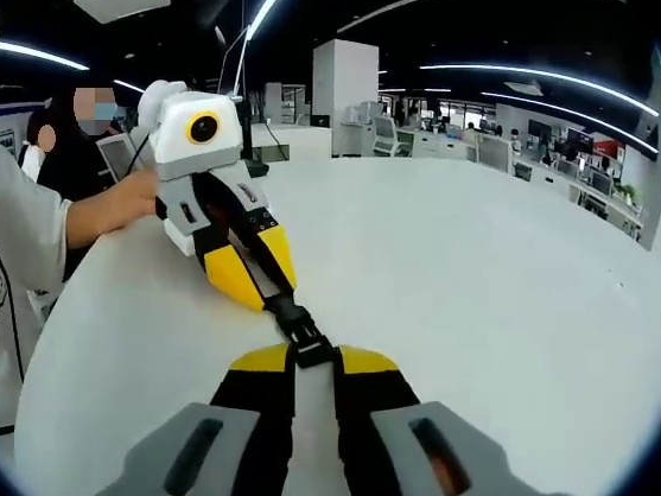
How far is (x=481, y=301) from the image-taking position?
179mm

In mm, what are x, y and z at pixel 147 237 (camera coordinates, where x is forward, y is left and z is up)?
(240, 216, 10)

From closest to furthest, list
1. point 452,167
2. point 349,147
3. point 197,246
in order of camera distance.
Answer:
point 197,246 → point 452,167 → point 349,147

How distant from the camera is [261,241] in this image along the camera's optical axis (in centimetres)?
17.5

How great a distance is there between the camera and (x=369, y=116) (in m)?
3.619

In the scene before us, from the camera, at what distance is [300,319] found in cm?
14.6

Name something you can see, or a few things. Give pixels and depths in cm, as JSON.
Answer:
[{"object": "table", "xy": [472, 274], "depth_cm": 21.5}, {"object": "buckle", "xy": [298, 328], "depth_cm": 14.3}]

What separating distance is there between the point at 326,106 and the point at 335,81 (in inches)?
22.18

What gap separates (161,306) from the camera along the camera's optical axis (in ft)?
0.498

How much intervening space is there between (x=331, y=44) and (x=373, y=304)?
5359mm

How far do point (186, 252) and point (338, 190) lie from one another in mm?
306

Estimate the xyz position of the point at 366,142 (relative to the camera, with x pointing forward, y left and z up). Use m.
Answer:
(3.697, -0.578, 1.654)

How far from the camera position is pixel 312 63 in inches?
177.93

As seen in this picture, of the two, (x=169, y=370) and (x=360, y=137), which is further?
(x=360, y=137)

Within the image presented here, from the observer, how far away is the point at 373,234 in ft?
0.912

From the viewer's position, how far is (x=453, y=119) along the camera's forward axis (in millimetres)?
4787

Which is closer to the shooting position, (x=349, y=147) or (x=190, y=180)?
(x=190, y=180)

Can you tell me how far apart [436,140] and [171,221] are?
117.39 inches
